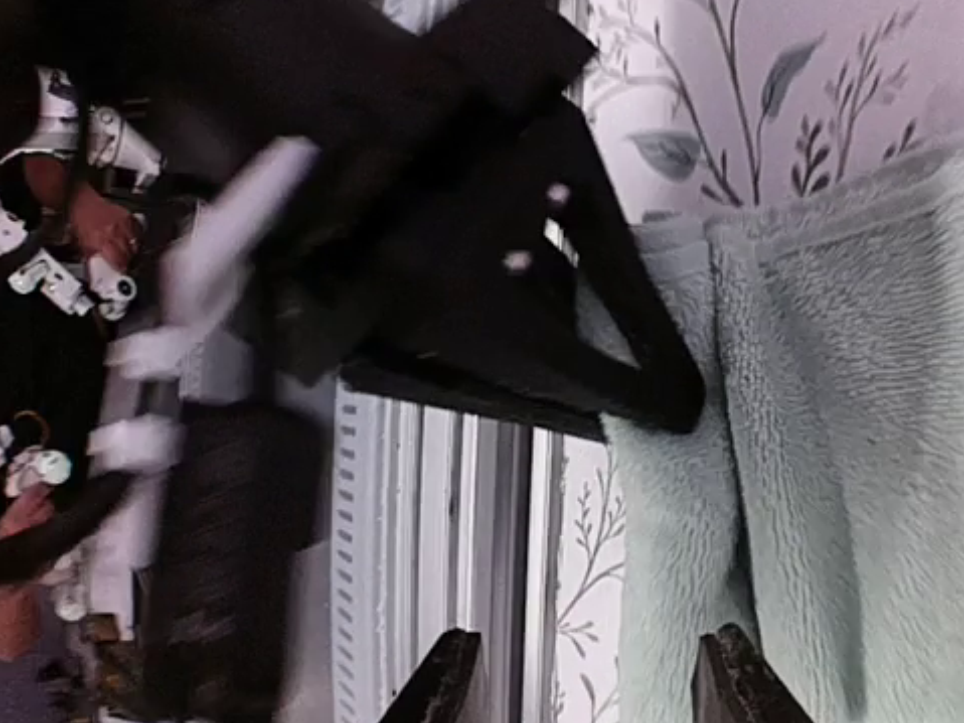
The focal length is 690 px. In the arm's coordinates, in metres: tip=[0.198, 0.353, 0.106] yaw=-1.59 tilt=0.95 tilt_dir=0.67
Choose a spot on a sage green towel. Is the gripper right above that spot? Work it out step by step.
Sage green towel: pixel (942, 486)
Where the gripper would land: (822, 570)
Error right in the picture ≈ 0.032 m
Error up in the picture ≈ 0.020 m
Picture right, in the arm's axes = (cos(yaw), sin(yaw)) = (cos(-1.59), sin(-1.59)) = (-0.019, -1.000)
Picture up, in the arm's axes = (-sin(yaw), cos(yaw)) = (1.000, -0.019)
Move = error right × picture right + error up × picture up = 0.032 × (-0.019, -1.000) + 0.020 × (1.000, -0.019) = (0.019, -0.032) m
New position = tip + move = (0.198, 0.353) + (0.019, -0.032) = (0.217, 0.321) m
Length of the move = √(0.019² + (-0.032)²) = 0.037 m
Lined up (within 0.02 m)? 0.037 ≥ 0.02, so no
